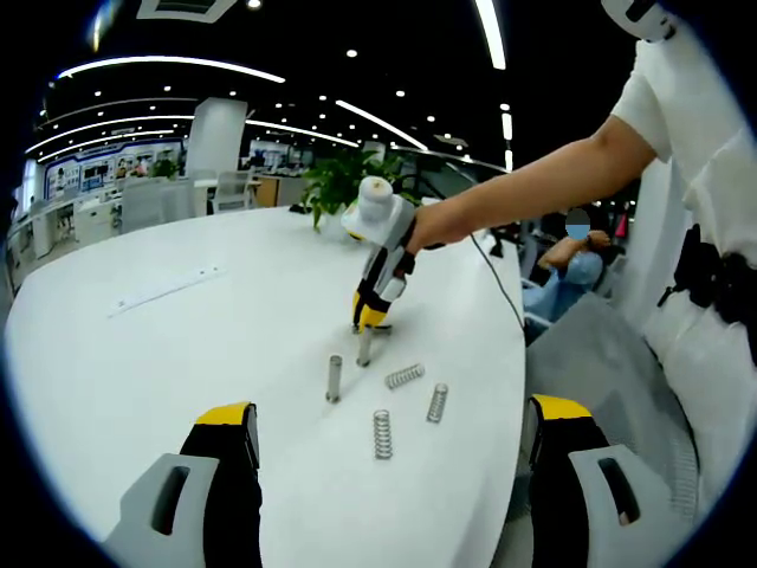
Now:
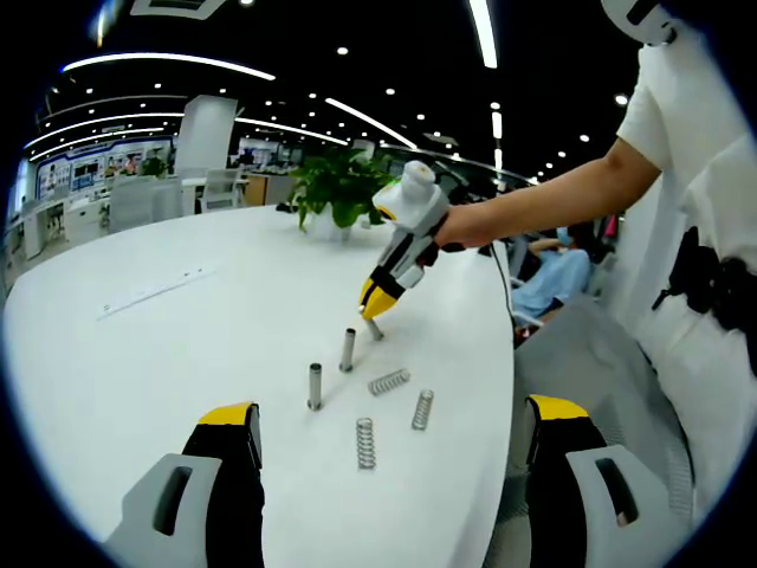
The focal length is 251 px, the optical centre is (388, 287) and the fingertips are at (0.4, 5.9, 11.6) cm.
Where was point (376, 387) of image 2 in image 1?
[392, 381]
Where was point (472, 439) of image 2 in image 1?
[484, 433]
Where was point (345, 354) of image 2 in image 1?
[363, 349]
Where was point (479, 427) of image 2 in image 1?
[491, 422]
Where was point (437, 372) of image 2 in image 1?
[450, 367]
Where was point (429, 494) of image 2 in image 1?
[443, 485]
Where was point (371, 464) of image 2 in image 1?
[388, 455]
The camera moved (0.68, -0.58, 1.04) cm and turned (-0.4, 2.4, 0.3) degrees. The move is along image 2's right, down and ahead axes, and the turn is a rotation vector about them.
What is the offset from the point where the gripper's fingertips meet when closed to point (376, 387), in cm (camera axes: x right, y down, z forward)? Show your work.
Same point in image 1: (392, 381)
Lens distortion: small
With the camera's turn undone = (392, 381) rotated by (0.4, -2.4, -0.3) degrees = (382, 379)
Shift in y = 379 - 387 = -8 px, too small to triangulate
Depth: about 27.3 cm
Right of the camera: about -1.3 cm
Down from the camera: about 11.6 cm
Offset = (right, down, depth) - fingertips = (-1.3, 11.6, 27.3) - (0.4, 5.9, 11.6) = (-1.7, 5.7, 15.7) cm
Would closing now pinch that exact spot? no
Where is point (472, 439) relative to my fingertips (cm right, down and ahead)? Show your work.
Same point in image 1: (484, 433)
Lens distortion: too large to triangulate
Depth: about 22.9 cm
Right of the camera: about 9.3 cm
Down from the camera: about 16.8 cm
Offset = (right, down, depth) - fingertips = (9.3, 16.8, 22.9) - (0.4, 5.9, 11.6) = (8.9, 10.9, 11.3) cm
Would closing now pinch that exact spot? no
